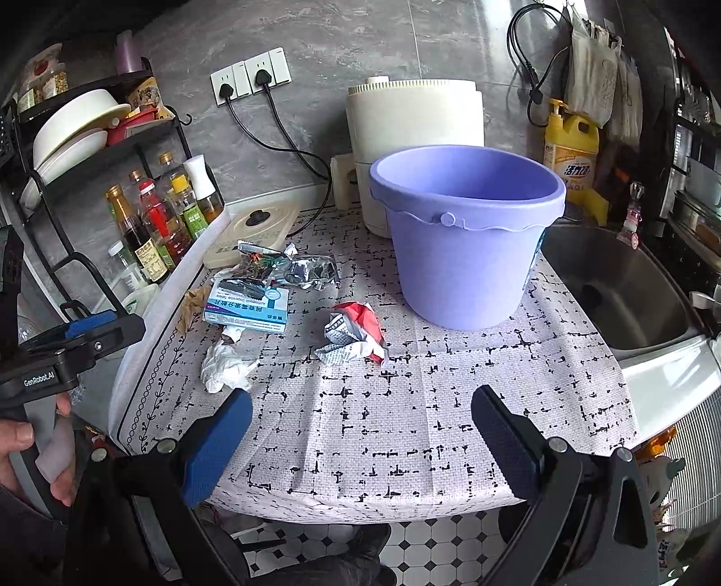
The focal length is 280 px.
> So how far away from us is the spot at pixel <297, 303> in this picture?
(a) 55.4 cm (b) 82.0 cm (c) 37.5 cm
(c)
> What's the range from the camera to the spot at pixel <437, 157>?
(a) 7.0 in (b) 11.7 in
(b)
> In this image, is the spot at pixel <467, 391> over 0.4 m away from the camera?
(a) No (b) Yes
(a)
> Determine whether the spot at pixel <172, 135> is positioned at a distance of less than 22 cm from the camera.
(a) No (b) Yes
(a)
